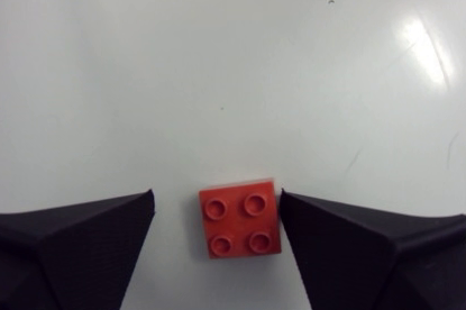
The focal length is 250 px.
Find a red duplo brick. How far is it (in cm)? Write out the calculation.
Pixel: (240, 219)
Endpoints: (203, 225), (278, 215)
Span in the image = √((278 − 203)² + (225 − 215)²) = 76 px
Actual span ≈ 3.1 cm
Distance from the camera = focal length × actual span ÷ span in the image = 250 × 3.1 ÷ 76 = 10.2 cm
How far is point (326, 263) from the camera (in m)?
0.065
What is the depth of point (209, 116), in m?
0.126
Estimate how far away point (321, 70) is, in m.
0.115
